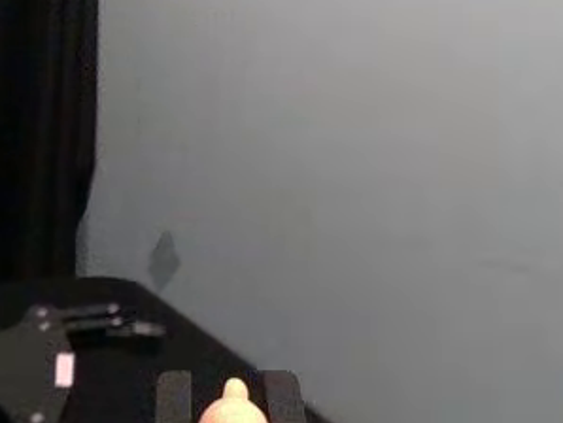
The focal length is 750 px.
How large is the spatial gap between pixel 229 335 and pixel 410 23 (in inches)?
14.11

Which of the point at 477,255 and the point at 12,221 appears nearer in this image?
the point at 477,255

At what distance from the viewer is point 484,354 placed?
1.699 ft

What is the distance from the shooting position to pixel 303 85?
638 mm

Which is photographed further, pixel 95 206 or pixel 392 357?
pixel 95 206

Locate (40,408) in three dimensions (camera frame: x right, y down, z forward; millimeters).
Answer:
(-111, 91, 338)

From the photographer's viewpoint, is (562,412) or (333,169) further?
(333,169)

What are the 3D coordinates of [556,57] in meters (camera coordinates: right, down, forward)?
(0.164, -0.093, 0.463)

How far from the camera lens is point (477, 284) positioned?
518mm

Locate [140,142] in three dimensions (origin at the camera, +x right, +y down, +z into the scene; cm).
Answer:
(-16.7, -8.2, 86.6)

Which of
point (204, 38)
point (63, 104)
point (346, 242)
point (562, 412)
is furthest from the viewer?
point (63, 104)

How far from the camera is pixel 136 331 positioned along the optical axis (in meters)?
0.403

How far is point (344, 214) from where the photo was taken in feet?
2.001

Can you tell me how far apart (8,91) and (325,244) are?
529 millimetres

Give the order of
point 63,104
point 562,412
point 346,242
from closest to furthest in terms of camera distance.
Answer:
point 562,412 → point 346,242 → point 63,104

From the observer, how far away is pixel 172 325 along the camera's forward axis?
0.773 meters

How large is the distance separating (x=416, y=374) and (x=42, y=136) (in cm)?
58.1

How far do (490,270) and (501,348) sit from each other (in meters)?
0.050

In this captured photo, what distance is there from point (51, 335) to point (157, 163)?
0.480m

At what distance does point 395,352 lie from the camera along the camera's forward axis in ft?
1.897

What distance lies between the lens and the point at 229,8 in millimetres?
715

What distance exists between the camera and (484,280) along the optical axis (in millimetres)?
514

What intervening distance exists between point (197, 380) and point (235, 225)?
0.499 feet
